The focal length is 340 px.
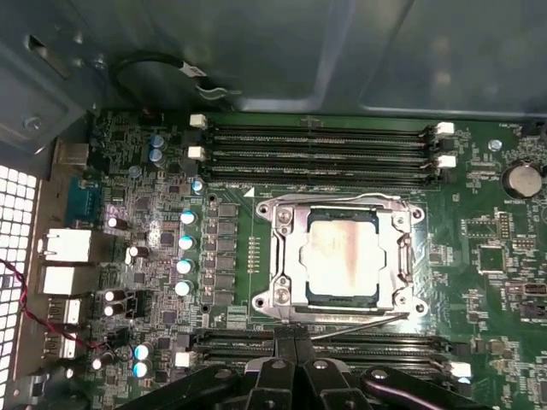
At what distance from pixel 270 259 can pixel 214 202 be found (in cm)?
4.9

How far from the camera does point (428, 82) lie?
181mm

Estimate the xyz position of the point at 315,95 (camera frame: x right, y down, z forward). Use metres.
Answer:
(0.026, -0.067, 0.200)

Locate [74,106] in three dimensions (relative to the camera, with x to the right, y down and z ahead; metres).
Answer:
(-0.094, -0.049, 0.160)

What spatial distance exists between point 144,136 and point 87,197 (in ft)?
0.167

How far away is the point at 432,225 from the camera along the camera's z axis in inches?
8.13

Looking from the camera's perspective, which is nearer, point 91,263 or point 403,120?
point 91,263

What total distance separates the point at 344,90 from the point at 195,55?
0.273 feet

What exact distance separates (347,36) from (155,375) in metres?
0.203

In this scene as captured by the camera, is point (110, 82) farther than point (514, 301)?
No

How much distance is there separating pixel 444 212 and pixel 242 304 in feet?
0.445

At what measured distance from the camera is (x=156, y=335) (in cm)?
19.6

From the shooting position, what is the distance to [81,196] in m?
0.202

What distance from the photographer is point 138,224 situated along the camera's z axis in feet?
0.677

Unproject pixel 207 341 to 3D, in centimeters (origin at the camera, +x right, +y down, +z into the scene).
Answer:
(-3.7, 7.5, 19.2)

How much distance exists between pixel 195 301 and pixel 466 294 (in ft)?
0.527

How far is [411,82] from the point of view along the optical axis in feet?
0.595

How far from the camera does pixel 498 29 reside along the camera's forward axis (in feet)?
0.456

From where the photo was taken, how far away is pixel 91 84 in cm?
17.0

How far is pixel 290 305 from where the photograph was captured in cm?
19.5

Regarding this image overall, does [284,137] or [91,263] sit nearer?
[91,263]
